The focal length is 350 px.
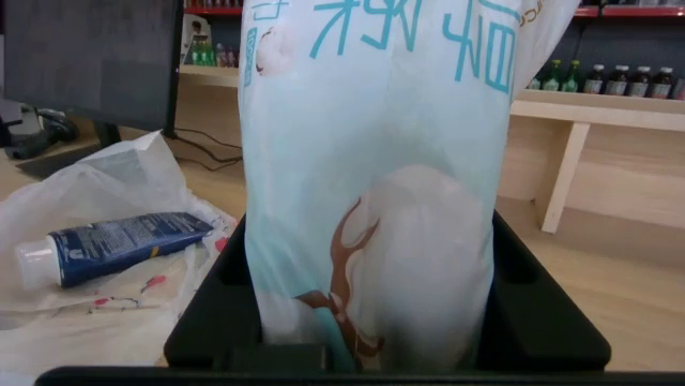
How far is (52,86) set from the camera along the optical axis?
65.6 cm

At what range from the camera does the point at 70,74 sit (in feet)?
2.047

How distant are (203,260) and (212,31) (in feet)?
8.018

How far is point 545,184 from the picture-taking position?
518 millimetres

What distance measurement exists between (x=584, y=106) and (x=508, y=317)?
1.526 ft

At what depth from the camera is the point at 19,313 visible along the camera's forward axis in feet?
1.055

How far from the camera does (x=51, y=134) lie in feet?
2.541

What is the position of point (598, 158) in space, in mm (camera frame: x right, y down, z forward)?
(378, -55, 519)

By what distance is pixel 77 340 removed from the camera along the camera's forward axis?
292 mm

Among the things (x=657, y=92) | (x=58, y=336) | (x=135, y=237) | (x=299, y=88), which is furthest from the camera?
(x=657, y=92)

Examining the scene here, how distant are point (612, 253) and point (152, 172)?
0.611 m

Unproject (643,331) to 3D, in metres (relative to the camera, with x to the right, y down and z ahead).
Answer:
(0.290, 0.131, 0.340)

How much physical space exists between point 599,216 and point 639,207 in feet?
0.170

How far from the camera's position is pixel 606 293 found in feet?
1.271

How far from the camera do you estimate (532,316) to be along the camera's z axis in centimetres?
7.1

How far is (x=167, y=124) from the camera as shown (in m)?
0.517

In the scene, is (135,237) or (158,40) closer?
(135,237)

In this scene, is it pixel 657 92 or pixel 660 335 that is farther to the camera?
pixel 657 92

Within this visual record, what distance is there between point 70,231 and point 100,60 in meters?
0.350

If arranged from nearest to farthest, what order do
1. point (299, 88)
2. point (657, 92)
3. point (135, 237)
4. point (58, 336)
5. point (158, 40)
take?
point (299, 88)
point (58, 336)
point (135, 237)
point (158, 40)
point (657, 92)

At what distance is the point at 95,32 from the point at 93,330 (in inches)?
20.08

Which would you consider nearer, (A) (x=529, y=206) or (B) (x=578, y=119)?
(B) (x=578, y=119)

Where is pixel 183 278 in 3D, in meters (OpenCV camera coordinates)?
(-0.170, 0.089, 0.377)
